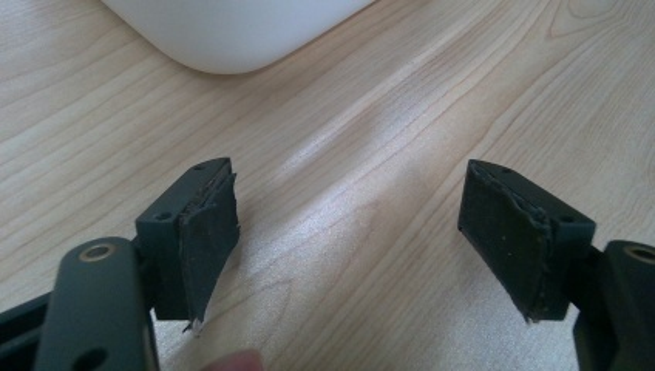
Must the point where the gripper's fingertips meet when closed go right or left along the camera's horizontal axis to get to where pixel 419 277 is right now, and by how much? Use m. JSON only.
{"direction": "right", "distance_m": 0.027}

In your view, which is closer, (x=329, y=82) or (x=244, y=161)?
(x=244, y=161)

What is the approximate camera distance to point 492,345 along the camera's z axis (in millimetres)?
108

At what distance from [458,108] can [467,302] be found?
8.2 centimetres

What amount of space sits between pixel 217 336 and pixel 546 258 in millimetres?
89

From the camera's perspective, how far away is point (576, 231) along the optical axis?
6.7cm

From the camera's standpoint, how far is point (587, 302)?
0.066 m

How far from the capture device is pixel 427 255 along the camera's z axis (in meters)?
0.118

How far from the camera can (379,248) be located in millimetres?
117

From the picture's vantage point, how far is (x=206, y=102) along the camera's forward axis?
0.435 ft

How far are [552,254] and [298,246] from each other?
0.072 metres

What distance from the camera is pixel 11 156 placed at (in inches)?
4.48

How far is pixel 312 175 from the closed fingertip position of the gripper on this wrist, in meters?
0.020

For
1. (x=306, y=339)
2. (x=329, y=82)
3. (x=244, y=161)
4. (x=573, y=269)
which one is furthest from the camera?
(x=329, y=82)

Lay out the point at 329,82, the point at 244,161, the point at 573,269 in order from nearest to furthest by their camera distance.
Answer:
the point at 573,269, the point at 244,161, the point at 329,82

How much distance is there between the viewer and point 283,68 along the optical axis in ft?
0.474

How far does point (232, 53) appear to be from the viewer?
127 mm

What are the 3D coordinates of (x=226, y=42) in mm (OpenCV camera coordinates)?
(-37, -53, 123)

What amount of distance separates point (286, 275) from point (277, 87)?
0.077 metres

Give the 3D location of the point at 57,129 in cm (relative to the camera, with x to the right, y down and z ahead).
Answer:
(-9.8, -2.1, 12.0)

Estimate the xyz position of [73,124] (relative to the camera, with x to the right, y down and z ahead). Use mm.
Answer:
(-93, -22, 122)

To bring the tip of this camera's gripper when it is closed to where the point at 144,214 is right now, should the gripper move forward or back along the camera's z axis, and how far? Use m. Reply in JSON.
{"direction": "back", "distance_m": 0.040}

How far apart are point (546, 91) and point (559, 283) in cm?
12.2

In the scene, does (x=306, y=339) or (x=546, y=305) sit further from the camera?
(x=306, y=339)

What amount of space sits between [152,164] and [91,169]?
20 millimetres

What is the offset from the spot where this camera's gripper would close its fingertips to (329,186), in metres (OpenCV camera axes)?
(-0.004, 0.005, 0.017)
